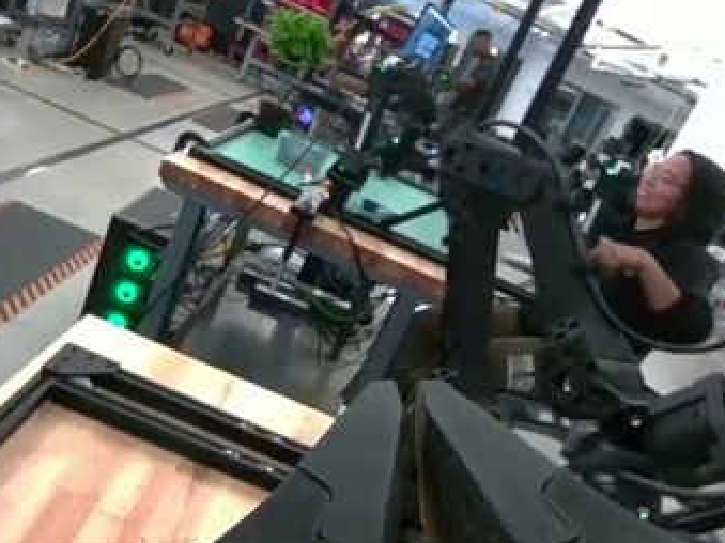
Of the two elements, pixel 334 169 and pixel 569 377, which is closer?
pixel 569 377

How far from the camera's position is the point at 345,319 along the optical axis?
2813 mm

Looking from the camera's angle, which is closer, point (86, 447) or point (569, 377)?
point (569, 377)

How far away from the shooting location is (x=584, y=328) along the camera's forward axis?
0.559 m

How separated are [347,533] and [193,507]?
60.6cm

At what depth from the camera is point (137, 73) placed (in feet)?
19.825

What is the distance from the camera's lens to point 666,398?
1.659ft

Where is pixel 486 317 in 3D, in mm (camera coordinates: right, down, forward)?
(118, 44, 661)

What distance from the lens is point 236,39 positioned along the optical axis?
5.922 meters

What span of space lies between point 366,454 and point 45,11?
6493 mm

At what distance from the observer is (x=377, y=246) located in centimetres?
170.6

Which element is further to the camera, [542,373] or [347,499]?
[542,373]

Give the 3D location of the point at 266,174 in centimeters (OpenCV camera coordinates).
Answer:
(-25.2, -25.3, 182.3)

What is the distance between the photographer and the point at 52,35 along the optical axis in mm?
5507

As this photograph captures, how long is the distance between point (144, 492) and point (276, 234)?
1.087 meters

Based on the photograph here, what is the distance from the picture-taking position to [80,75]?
5.641 metres

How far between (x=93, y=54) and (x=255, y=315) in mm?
3690

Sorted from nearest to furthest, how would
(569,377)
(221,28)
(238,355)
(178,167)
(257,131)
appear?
(569,377) → (178,167) → (257,131) → (238,355) → (221,28)

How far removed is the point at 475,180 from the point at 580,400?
0.233 m

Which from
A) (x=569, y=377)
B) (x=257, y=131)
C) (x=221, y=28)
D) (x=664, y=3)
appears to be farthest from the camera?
(x=221, y=28)

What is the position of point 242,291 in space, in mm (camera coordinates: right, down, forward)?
(-485, 84, 2799)

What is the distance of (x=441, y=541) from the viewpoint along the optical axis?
8.6 cm

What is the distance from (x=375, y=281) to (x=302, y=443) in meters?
0.938
